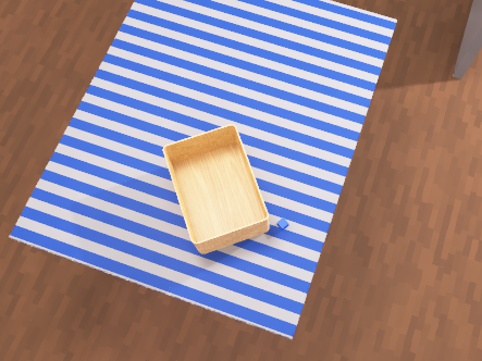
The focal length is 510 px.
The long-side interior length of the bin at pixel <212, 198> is 235 mm.
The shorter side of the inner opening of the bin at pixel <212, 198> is 167 mm.
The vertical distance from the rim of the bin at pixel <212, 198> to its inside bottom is 102 mm.
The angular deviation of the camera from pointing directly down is 20°.
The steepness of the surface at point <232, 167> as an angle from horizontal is 0°.
